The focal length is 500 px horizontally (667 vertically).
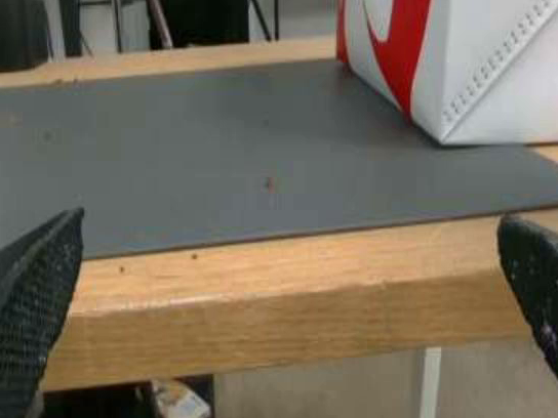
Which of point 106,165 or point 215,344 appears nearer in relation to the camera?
point 215,344

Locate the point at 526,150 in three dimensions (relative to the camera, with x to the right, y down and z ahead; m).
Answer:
(0.123, -0.022, 0.256)

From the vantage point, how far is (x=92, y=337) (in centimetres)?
15.1

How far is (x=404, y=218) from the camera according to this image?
194 mm

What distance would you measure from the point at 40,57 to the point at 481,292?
724mm

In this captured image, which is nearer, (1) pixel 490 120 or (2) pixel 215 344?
(2) pixel 215 344

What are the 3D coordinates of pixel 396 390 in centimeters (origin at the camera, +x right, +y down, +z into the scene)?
(32.1, 37.8, 140.2)

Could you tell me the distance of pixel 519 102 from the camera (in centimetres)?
26.0

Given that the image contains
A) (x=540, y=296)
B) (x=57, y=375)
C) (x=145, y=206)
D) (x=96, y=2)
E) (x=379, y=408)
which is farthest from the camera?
(x=96, y=2)

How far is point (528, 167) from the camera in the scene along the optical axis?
9.19 inches

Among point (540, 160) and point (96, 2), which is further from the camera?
point (96, 2)

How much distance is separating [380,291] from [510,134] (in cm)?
14.6

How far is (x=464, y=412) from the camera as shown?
1293 millimetres

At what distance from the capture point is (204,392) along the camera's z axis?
1.285m

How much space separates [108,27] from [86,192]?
1.717 metres

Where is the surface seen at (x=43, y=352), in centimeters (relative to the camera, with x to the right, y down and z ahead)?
(-4.7, 2.2, 9.6)

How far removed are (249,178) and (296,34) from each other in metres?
2.572

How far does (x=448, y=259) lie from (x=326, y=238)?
0.042 m

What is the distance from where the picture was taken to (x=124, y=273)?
17.1cm

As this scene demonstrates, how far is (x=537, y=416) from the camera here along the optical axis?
128.4cm

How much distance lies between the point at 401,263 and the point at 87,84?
0.459 m

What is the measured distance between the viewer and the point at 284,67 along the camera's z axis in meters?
0.538

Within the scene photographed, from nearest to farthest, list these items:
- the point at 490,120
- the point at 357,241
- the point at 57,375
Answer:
the point at 57,375 → the point at 357,241 → the point at 490,120
